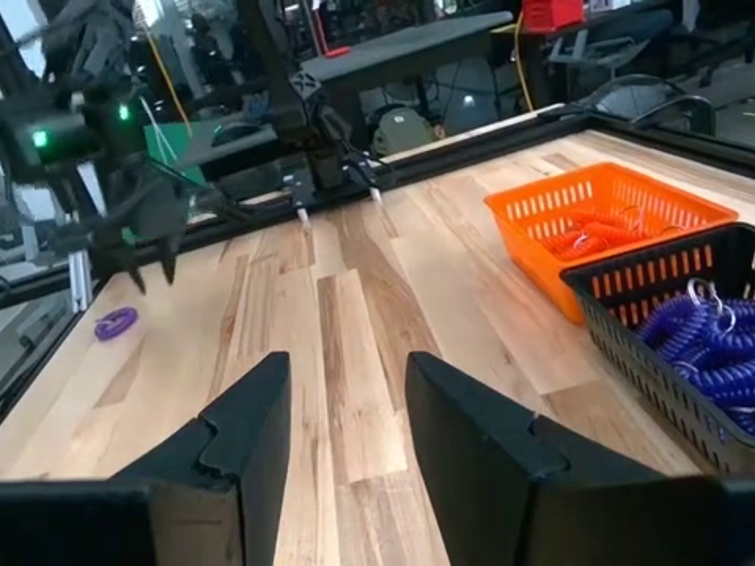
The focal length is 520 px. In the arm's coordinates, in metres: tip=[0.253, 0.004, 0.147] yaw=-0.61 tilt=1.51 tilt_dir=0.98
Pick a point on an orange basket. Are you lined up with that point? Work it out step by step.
Orange basket: pixel (607, 189)
Where the gripper would land, going straight down: below the picture
Gap right in the picture ≈ 0.222 m
Gap up in the picture ≈ 0.337 m
Picture right, in the arm's axes = (cos(yaw), sin(yaw)) = (cos(-0.61), sin(-0.61)) = (0.820, -0.573)
Picture up, in the arm's axes = (-sin(yaw), cos(yaw)) = (0.573, 0.820)
Move = gap right × picture right + gap up × picture up = 0.222 × (0.820, -0.573) + 0.337 × (0.573, 0.820) = (0.375, 0.149) m
New position = tip + move = (0.253, 0.004) + (0.375, 0.149) = (0.628, 0.153) m
Distance to move = √(0.375² + 0.149²) = 0.404 m
Lined up (within 0.02 m)? 0.404 ≥ 0.02, so no
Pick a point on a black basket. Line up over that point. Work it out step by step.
Black basket: pixel (736, 257)
Where the gripper would land, going straight down: below the picture
Gap right in the picture ≈ 0.221 m
Gap up in the picture ≈ 0.192 m
Picture right, in the arm's axes = (cos(yaw), sin(yaw)) = (cos(-0.61), sin(-0.61)) = (0.820, -0.573)
Picture up, in the arm's axes = (-sin(yaw), cos(yaw)) = (0.573, 0.820)
Move = gap right × picture right + gap up × picture up = 0.221 × (0.820, -0.573) + 0.192 × (0.573, 0.820) = (0.291, 0.031) m
New position = tip + move = (0.253, 0.004) + (0.291, 0.031) = (0.544, 0.035) m
Distance to move = √(0.291² + 0.031²) = 0.293 m
Lined up before the move (within 0.02 m)? 0.293 ≥ 0.02, so no
